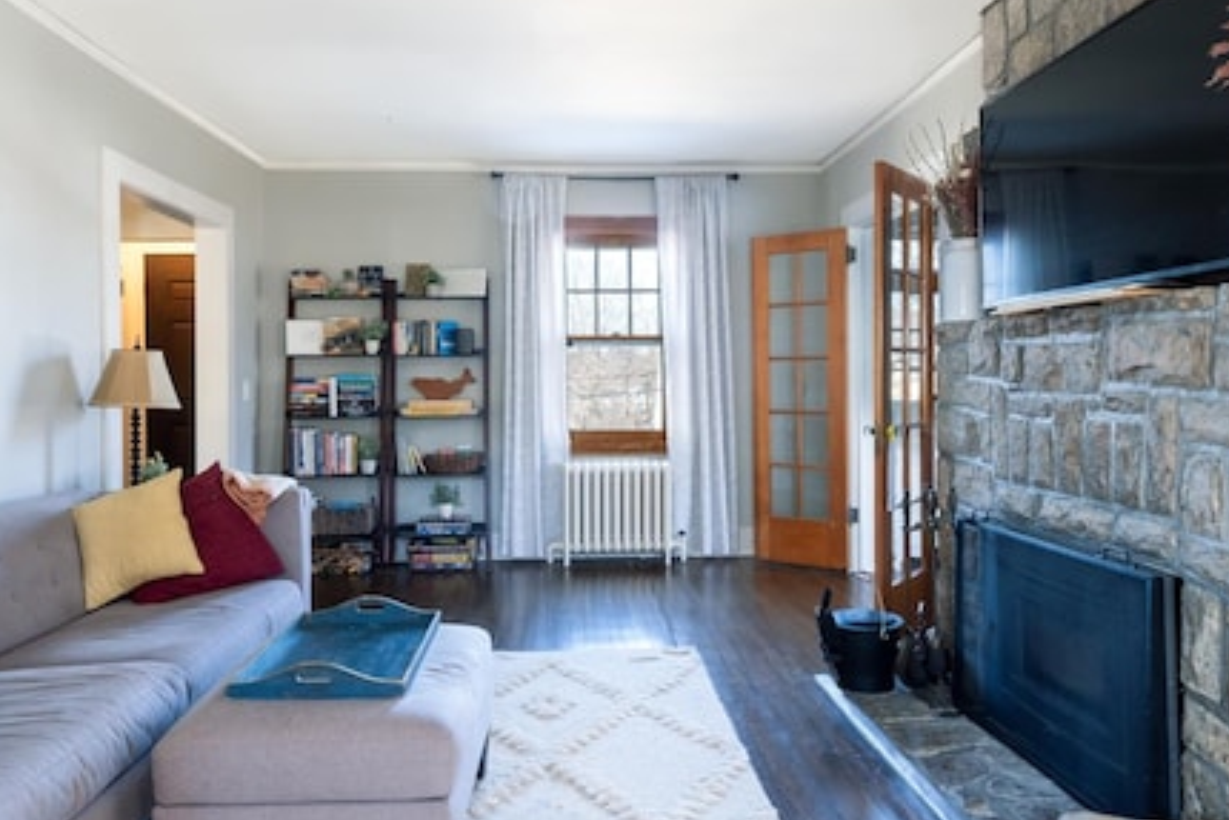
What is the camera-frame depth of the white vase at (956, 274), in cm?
316.2
